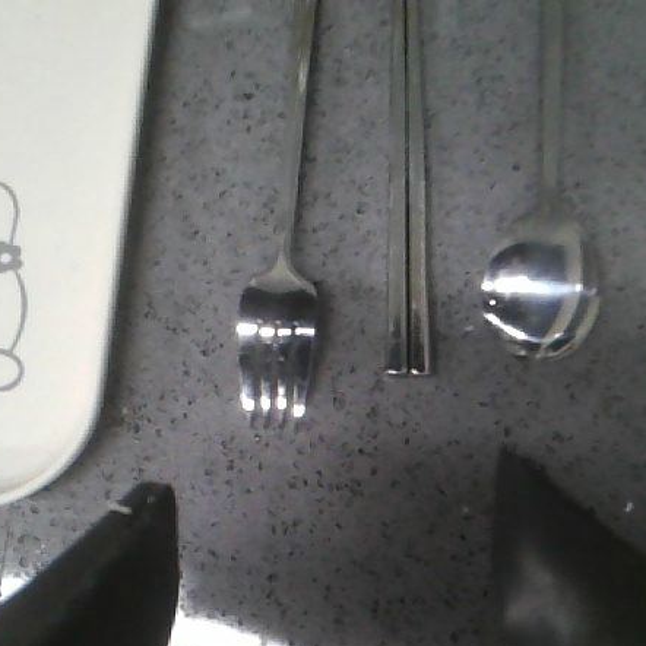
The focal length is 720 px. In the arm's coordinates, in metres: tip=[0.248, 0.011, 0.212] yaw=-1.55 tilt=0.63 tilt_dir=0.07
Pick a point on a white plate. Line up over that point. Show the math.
White plate: at (0, 116)
Going straight down, the gripper lands at: (356, 530)
Error right in the image: about -0.117 m
Error up in the image: about 0.140 m
Image right, in the arm's axes = (cos(yaw), sin(yaw)) = (cos(-1.55), sin(-1.55)) = (0.021, -1.000)
Image up, in the arm's axes = (-sin(yaw), cos(yaw)) = (1.000, 0.021)
Move = error right * image right + error up * image up = -0.117 * (0.021, -1.000) + 0.140 * (1.000, 0.021) = (0.138, 0.120) m
Goal = tip + move = (0.248, 0.011) + (0.138, 0.120) = (0.386, 0.131) m
Length of the move = sqrt(0.138^2 + 0.120^2) = 0.183 m
Lined up already (within 0.02 m)? 0.183 >= 0.02, so no
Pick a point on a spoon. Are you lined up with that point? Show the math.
Spoon: at (540, 281)
Going straight down, the gripper lands at: (356, 530)
Error right in the image: about 0.063 m
Error up in the image: about 0.077 m
Image right, in the arm's axes = (cos(yaw), sin(yaw)) = (cos(-1.55), sin(-1.55)) = (0.021, -1.000)
Image up, in the arm's axes = (-sin(yaw), cos(yaw)) = (1.000, 0.021)
Move = error right * image right + error up * image up = 0.063 * (0.021, -1.000) + 0.077 * (1.000, 0.021) = (0.078, -0.061) m
Goal = tip + move = (0.248, 0.011) + (0.078, -0.061) = (0.326, -0.050) m
Length of the move = sqrt(0.078^2 + (-0.061)^2) = 0.099 m
Lined up (within 0.02 m)? 0.099 >= 0.02, so no
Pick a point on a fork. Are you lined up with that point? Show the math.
Fork: at (276, 328)
Going straight down, the gripper lands at: (356, 530)
Error right in the image: about -0.023 m
Error up in the image: about 0.063 m
Image right, in the arm's axes = (cos(yaw), sin(yaw)) = (cos(-1.55), sin(-1.55)) = (0.021, -1.000)
Image up, in the arm's axes = (-sin(yaw), cos(yaw)) = (1.000, 0.021)
Move = error right * image right + error up * image up = -0.023 * (0.021, -1.000) + 0.063 * (1.000, 0.021) = (0.063, 0.024) m
Goal = tip + move = (0.248, 0.011) + (0.063, 0.024) = (0.311, 0.035) m
Length of the move = sqrt(0.063^2 + 0.024^2) = 0.067 m
Lined up (within 0.02 m)? 0.067 >= 0.02, so no
